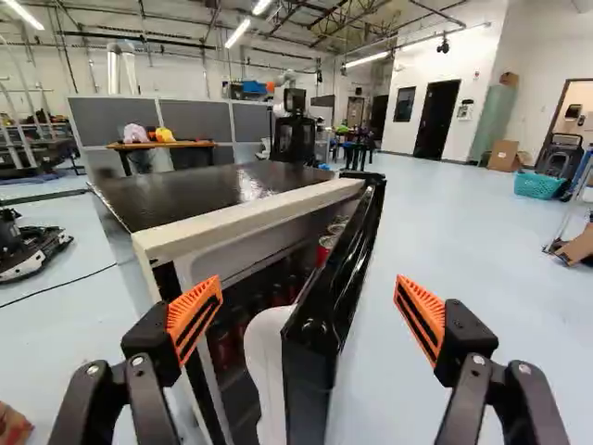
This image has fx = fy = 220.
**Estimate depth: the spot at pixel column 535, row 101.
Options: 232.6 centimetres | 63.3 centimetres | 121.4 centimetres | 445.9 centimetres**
445.9 centimetres

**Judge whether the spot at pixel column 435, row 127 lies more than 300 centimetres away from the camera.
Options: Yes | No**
Yes

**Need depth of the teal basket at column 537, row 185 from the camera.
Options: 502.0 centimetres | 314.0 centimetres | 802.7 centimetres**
314.0 centimetres

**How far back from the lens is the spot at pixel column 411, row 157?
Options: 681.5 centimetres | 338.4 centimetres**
681.5 centimetres

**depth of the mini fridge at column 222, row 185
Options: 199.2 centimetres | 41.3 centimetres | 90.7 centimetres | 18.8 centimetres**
41.3 centimetres

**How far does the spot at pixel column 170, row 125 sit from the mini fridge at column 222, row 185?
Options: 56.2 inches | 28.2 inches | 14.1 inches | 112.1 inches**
112.1 inches

